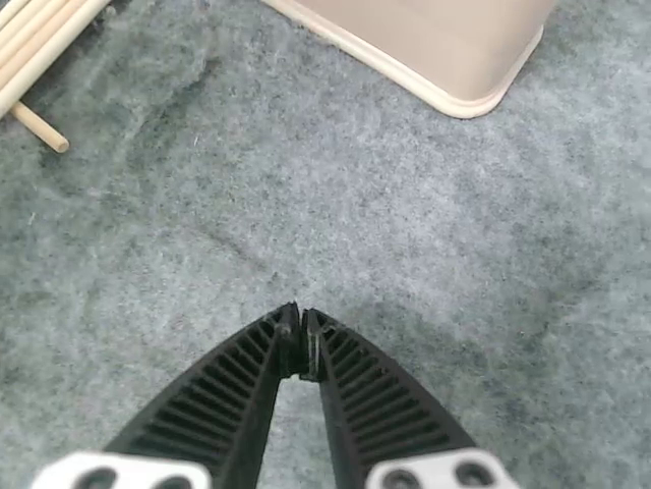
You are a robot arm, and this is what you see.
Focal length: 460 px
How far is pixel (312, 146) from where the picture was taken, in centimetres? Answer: 17.9 cm
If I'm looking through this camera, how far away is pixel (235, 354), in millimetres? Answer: 109 mm
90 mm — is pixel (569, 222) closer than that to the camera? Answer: no
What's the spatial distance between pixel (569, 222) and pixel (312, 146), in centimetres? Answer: 10.3 cm
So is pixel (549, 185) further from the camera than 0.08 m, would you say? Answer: yes
